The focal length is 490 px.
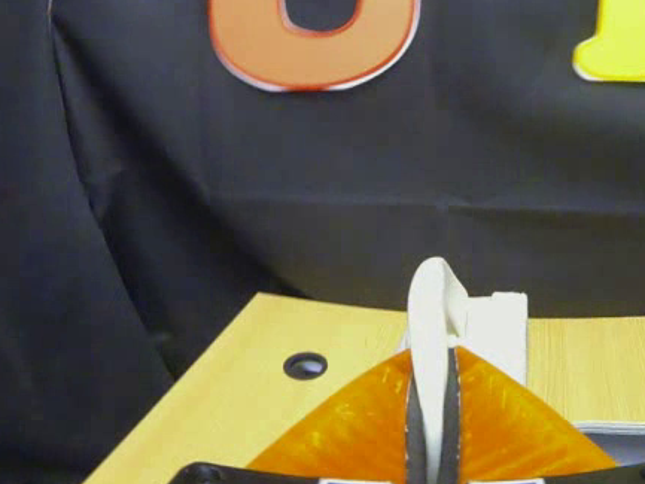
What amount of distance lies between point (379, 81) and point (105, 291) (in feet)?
1.725

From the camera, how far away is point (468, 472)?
0.083 metres

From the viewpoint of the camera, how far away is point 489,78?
0.414m

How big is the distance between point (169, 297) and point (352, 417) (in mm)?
658

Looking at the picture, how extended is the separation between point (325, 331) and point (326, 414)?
18.96 inches

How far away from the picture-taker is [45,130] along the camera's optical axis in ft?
1.849

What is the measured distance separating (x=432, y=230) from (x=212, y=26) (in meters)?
0.383

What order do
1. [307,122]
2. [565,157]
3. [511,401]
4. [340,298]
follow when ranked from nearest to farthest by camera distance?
[511,401], [565,157], [307,122], [340,298]

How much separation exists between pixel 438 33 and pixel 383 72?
0.074 metres

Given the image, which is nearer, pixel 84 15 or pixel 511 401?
pixel 511 401

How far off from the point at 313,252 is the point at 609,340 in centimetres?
38.7

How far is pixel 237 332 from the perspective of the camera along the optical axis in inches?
23.55

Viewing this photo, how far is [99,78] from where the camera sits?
56.2 cm

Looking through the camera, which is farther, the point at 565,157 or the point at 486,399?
the point at 565,157

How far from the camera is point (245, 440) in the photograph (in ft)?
1.429

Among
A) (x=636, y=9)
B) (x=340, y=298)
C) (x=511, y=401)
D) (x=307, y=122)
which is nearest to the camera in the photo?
(x=511, y=401)

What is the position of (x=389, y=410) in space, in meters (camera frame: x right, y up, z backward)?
(0.014, -0.049, -0.114)

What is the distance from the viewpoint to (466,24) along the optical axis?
39.8 cm

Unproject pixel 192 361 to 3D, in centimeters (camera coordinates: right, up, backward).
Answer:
(-22.8, -23.5, -77.1)

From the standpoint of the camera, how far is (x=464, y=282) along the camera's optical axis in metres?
0.545

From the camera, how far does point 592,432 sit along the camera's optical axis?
1.103ft

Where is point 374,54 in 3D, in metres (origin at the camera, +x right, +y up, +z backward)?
(0.048, 0.218, -0.450)

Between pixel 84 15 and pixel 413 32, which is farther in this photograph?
pixel 84 15
